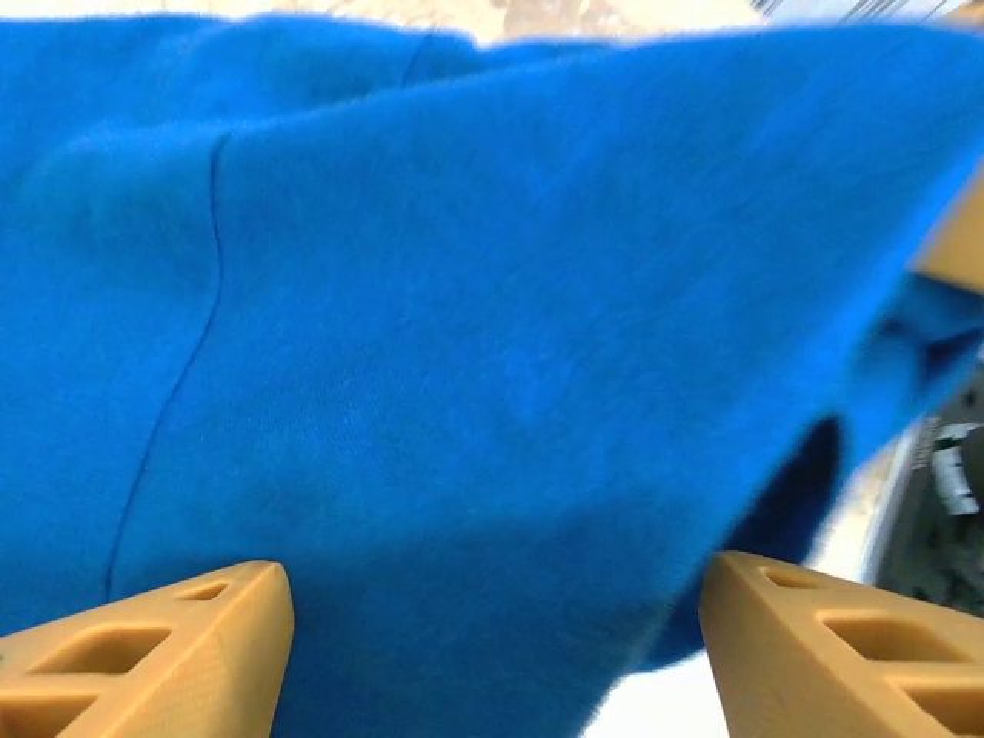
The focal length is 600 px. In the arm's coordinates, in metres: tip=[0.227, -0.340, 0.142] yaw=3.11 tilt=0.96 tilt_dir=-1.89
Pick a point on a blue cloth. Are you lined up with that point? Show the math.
Blue cloth: at (494, 308)
Where the gripper would land if lowered straight down: (491, 583)
Offset right in the picture ≈ -0.009 m
Offset up in the picture ≈ 0.034 m
Picture right, in the arm's axes = (cos(yaw), sin(yaw)) = (cos(3.11), sin(3.11)) = (-1.000, 0.032)
Picture up, in the arm's axes = (-sin(yaw), cos(yaw)) = (-0.032, -1.000)
Move = offset right × picture right + offset up × picture up = -0.009 × (-1.000, 0.032) + 0.034 × (-0.032, -1.000) = (0.008, -0.034) m
Target = tip + move = (0.227, -0.340) + (0.008, -0.034) = (0.235, -0.374) m
Distance to move = √(0.008² + (-0.034)²) = 0.035 m
Lined up (within 0.02 m)? 0.035 ≥ 0.02, so no
